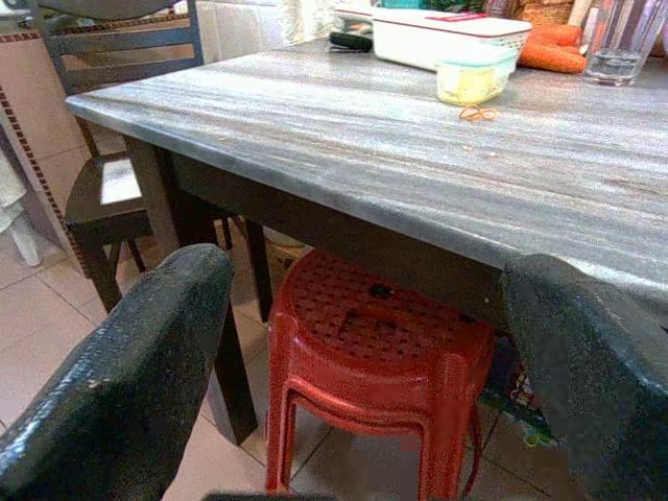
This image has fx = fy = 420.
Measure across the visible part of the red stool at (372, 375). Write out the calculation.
Physical size ≈ 27.9 cm
Edges: (269, 370), (484, 382)
Size in pixels = sqrt((484 - 269)^2 + (382 - 370)^2) = 215 px
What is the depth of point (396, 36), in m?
0.572
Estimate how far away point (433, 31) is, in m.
0.520
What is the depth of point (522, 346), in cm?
9.5
